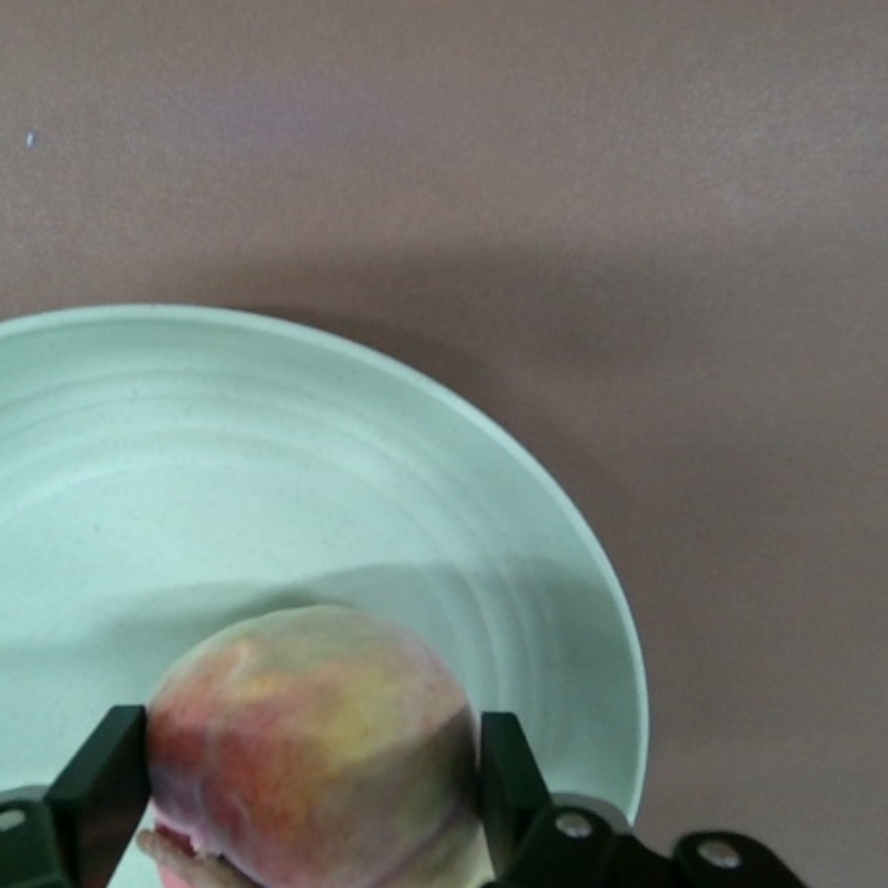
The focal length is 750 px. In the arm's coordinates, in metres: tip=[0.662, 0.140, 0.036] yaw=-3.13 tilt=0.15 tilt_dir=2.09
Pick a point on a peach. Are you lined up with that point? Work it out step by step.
Peach: at (314, 747)
Where the gripper would land: (319, 739)
Error right in the picture ≈ -0.002 m
Error up in the picture ≈ 0.016 m
Picture right, in the arm's axes = (cos(yaw), sin(yaw)) = (cos(-3.13), sin(-3.13)) = (-1.000, -0.012)
Picture up, in the arm's axes = (-sin(yaw), cos(yaw)) = (0.012, -1.000)
Move = error right * picture right + error up * picture up = -0.002 * (-1.000, -0.012) + 0.016 * (0.012, -1.000) = (0.002, -0.016) m
New position = tip + move = (0.662, 0.140) + (0.002, -0.016) = (0.664, 0.124) m
Distance to move = sqrt(0.002^2 + (-0.016)^2) = 0.016 m
Lined up (within 0.02 m)? 0.016 < 0.02, so yes
